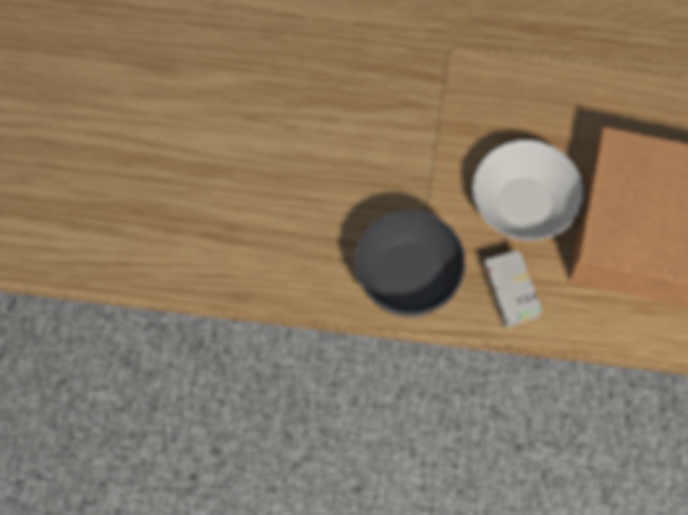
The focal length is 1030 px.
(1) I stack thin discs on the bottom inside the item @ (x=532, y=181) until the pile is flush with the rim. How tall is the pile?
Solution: 1.2 in
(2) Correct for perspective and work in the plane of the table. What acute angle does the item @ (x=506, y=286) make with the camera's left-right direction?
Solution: 73 deg
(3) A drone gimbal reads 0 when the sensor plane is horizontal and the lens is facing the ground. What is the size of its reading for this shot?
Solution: 21 deg
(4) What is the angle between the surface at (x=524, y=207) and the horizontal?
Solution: 0 deg
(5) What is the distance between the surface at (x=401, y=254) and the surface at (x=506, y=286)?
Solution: 4.7 in
